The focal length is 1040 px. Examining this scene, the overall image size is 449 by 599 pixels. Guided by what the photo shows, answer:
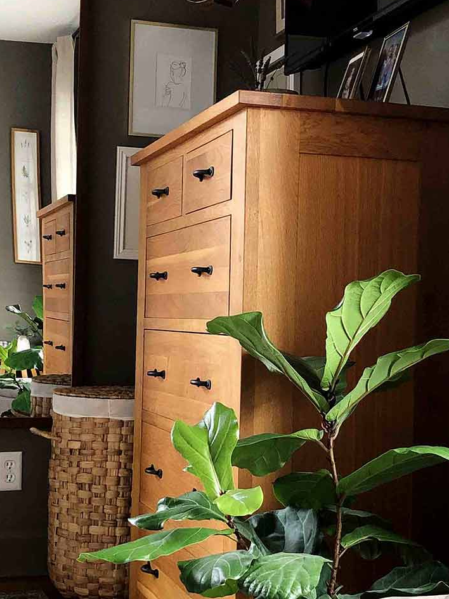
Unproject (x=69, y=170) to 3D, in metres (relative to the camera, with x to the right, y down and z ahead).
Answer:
(-0.50, -0.42, 3.37)

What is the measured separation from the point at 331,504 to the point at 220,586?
289mm

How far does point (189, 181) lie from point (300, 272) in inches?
18.4

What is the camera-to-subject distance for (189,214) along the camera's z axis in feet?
7.64

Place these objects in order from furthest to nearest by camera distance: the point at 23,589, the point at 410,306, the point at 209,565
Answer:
the point at 23,589 > the point at 410,306 > the point at 209,565

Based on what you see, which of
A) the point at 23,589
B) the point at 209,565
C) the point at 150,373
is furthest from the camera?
the point at 23,589

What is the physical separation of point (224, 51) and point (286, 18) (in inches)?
29.7

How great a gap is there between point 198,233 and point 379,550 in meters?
0.81

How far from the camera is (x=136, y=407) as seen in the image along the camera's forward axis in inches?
111

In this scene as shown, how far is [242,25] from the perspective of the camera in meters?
3.61

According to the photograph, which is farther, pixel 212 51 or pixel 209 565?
pixel 212 51

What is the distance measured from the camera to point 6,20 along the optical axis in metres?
3.31

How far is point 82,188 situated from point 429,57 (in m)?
1.37

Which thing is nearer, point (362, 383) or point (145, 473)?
point (362, 383)

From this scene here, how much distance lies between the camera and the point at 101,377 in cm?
343

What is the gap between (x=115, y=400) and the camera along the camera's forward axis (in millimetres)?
2968

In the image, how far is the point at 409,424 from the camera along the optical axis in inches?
80.0

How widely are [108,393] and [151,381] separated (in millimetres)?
467

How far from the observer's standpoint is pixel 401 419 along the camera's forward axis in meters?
2.03

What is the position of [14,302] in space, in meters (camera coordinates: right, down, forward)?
(-0.67, 0.01, 3.31)

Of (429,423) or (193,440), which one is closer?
(193,440)

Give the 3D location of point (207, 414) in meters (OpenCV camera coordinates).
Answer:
(-0.03, 0.20, 1.77)

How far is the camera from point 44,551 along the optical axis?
11.0 feet
